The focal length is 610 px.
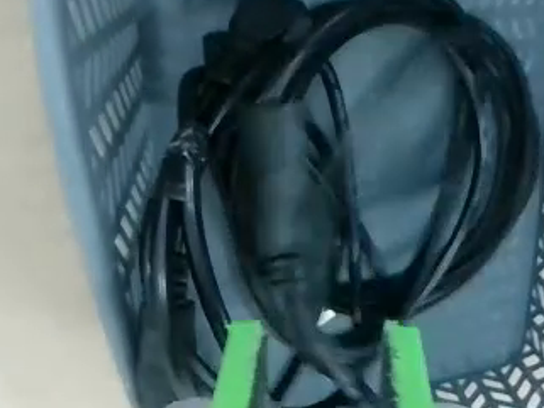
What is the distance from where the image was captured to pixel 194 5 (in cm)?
26.0

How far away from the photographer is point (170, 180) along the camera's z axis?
7.86 inches

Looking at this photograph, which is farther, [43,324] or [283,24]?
[43,324]

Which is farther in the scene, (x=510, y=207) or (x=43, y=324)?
(x=43, y=324)

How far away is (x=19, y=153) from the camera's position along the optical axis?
0.927 ft

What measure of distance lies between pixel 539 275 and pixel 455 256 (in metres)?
0.07

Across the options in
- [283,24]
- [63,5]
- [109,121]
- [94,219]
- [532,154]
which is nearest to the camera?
[63,5]

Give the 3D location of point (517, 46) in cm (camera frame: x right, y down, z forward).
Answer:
(12.0, -7.9, 28.2)

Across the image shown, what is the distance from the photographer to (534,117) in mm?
284

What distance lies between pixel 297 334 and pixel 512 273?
158 millimetres

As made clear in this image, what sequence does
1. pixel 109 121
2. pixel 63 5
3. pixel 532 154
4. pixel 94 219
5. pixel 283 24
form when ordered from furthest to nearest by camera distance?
pixel 532 154
pixel 283 24
pixel 109 121
pixel 94 219
pixel 63 5

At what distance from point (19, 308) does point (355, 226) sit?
187mm

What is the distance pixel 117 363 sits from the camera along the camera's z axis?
0.19 m

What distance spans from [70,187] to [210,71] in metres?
0.10

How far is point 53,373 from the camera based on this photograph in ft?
1.11

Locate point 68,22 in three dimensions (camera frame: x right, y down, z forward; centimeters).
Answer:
(-5.5, -4.7, 15.3)

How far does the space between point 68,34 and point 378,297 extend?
22.1 cm

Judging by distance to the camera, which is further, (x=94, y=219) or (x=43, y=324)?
(x=43, y=324)

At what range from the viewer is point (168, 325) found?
0.20 metres

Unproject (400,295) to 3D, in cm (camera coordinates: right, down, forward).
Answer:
(6.7, 4.9, 31.8)

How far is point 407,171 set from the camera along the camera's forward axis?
30.6 centimetres

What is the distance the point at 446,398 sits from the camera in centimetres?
35.5

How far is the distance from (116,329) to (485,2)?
0.22m
